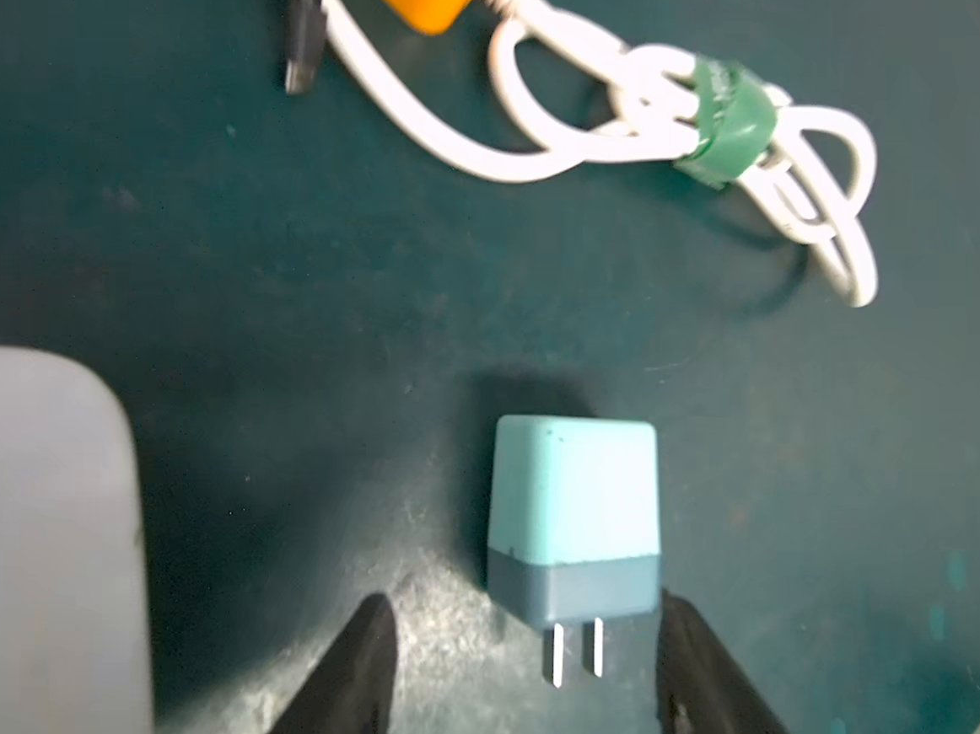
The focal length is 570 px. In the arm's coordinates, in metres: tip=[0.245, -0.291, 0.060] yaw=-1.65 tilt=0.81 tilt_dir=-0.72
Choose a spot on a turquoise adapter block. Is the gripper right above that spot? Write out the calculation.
Turquoise adapter block: at (575, 550)
Going straight down, the gripper lands at: (412, 560)
Gap right in the image ≈ 0.031 m
Gap up in the image ≈ 0.003 m
Image right, in the arm's axes = (cos(yaw), sin(yaw)) = (cos(-1.65), sin(-1.65)) = (-0.079, -0.997)
Image up, in the arm's axes = (-sin(yaw), cos(yaw)) = (0.997, -0.079)
Move = gap right × image right + gap up × image up = 0.031 × (-0.079, -0.997) + 0.003 × (0.997, -0.079) = (0.001, -0.031) m
Goal = tip + move = (0.245, -0.291) + (0.001, -0.031) = (0.246, -0.322) m
Distance to move = √(0.001² + (-0.031)²) = 0.031 m
Lined up (within 0.02 m)? 0.031 ≥ 0.02, so no
